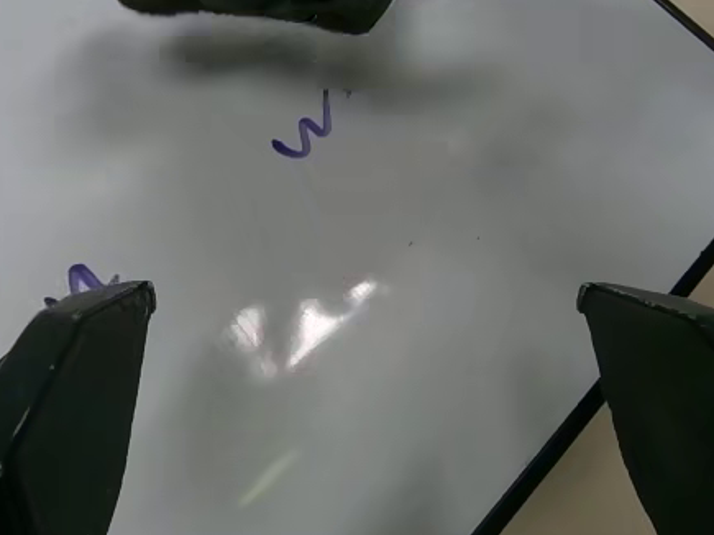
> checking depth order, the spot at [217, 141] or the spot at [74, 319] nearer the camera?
spot at [74, 319]
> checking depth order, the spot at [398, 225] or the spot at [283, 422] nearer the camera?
spot at [283, 422]
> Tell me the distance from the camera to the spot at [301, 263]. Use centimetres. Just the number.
17.4
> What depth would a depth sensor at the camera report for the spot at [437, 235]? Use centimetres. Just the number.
18.8
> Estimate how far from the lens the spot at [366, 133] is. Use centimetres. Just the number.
19.5
